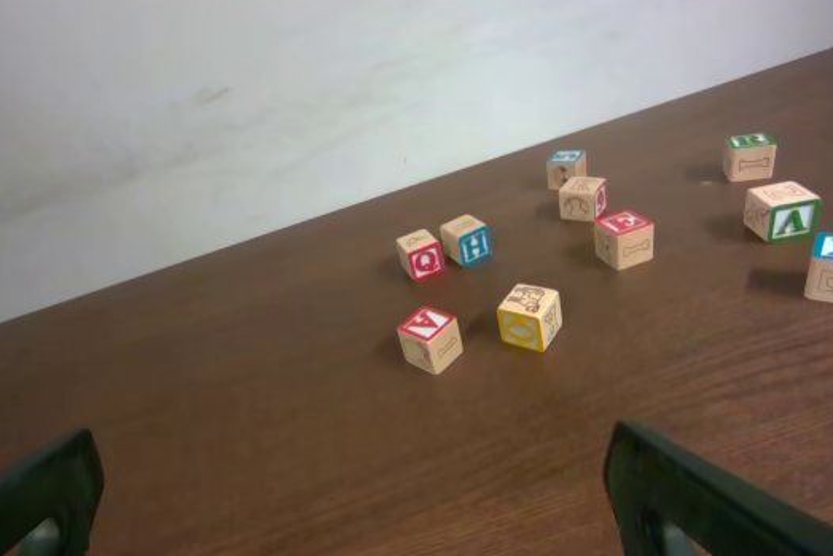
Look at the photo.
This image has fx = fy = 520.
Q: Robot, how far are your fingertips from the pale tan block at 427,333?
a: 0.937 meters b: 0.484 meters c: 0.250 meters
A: c
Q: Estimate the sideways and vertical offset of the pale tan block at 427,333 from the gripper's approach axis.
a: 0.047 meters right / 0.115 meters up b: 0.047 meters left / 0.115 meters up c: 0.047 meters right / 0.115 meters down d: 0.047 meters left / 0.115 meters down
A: c
